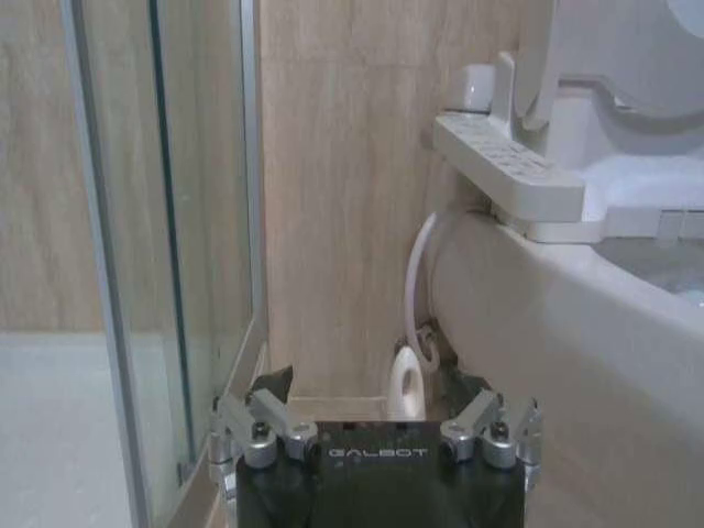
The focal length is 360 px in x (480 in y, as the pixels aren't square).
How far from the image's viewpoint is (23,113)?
0.681m

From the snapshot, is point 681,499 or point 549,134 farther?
point 549,134

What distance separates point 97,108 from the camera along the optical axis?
30.4 cm

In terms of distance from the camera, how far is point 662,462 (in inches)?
11.32

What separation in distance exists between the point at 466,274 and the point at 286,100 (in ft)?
1.469

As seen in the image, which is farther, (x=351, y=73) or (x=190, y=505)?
(x=351, y=73)

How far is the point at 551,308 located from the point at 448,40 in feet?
1.712

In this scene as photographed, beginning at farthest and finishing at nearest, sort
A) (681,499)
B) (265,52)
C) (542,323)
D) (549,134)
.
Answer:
(265,52), (549,134), (542,323), (681,499)

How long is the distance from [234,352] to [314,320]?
0.190 metres

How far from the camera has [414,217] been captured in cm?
78.4

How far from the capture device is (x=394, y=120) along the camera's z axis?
2.442 ft

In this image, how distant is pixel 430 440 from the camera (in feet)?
0.429

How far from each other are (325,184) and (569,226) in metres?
0.476

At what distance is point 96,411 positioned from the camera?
2.115ft

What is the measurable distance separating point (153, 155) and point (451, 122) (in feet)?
1.286

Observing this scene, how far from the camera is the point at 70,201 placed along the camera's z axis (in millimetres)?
727

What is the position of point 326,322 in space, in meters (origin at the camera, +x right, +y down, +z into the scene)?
(-0.060, 0.091, 0.800)

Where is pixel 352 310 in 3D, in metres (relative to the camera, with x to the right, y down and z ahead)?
(-0.001, 0.071, 0.808)

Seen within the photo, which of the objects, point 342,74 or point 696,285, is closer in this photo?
point 696,285

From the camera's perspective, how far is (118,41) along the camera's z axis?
32.3 centimetres

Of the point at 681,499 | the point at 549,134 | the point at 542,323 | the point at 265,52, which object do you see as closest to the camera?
the point at 681,499

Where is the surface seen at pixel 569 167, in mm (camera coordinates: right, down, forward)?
(280, -98, 456)

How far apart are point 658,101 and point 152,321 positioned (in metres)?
0.627
